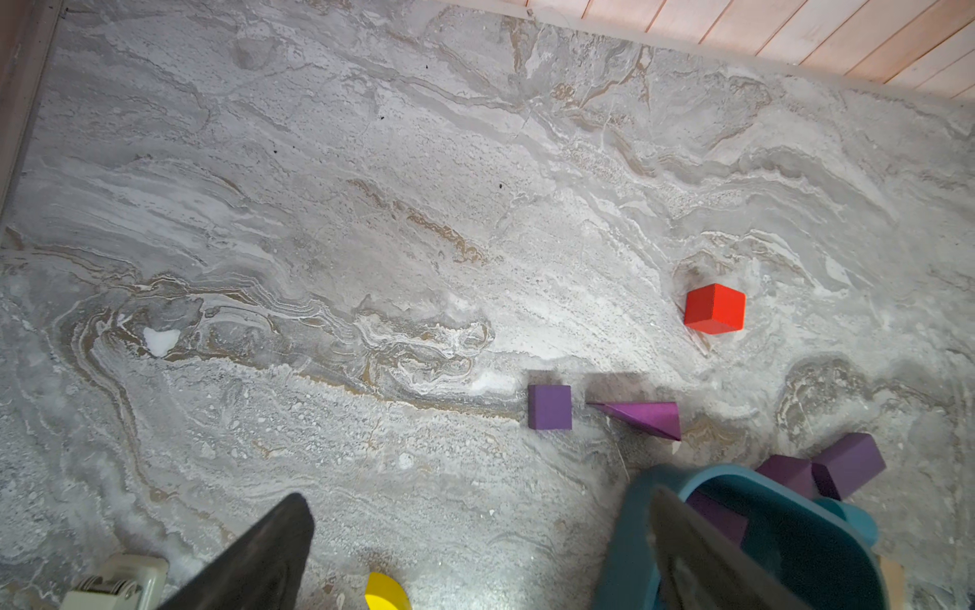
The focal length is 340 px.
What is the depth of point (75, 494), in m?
0.20
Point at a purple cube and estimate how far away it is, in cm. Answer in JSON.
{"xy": [550, 399], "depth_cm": 24.7}
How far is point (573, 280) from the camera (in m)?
0.28
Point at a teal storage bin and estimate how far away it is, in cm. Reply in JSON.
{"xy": [807, 547], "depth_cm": 24.3}
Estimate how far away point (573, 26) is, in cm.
33.4
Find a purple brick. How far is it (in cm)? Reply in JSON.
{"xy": [848, 464], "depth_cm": 28.3}
